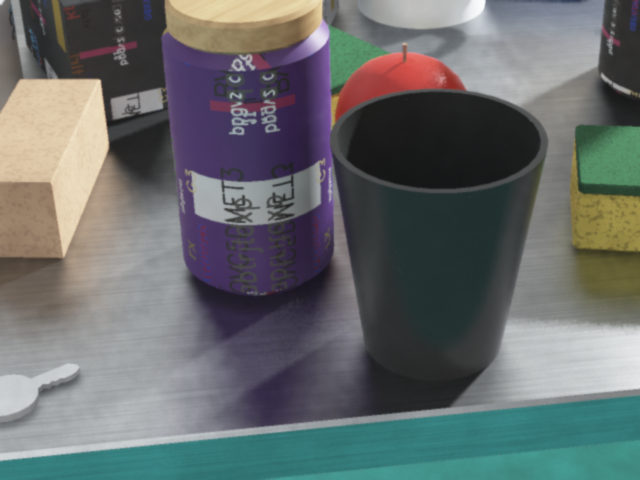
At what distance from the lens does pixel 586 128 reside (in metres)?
0.669

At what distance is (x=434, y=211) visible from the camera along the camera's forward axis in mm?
499

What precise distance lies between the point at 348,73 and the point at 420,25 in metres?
0.140

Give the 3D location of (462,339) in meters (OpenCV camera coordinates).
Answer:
(0.061, 0.042, 0.546)

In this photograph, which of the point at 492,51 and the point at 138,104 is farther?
the point at 492,51

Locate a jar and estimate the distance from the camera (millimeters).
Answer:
[251, 140], 565 millimeters

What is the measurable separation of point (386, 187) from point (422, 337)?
79mm

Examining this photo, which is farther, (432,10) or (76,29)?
(432,10)

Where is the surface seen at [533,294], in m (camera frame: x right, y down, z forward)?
(0.102, 0.026, 0.613)

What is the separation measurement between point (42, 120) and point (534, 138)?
0.910 ft

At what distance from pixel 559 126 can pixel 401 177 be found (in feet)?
0.673

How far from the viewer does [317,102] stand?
1.884ft

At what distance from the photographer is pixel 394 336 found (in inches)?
21.69

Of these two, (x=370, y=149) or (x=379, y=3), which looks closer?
(x=370, y=149)

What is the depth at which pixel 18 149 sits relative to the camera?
65.4cm

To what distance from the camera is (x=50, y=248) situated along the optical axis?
2.118 ft

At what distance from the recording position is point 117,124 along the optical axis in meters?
0.770

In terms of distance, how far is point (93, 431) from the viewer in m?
0.539

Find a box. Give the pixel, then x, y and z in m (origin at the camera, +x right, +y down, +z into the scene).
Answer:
(48,163), at (-0.136, -0.038, 0.641)
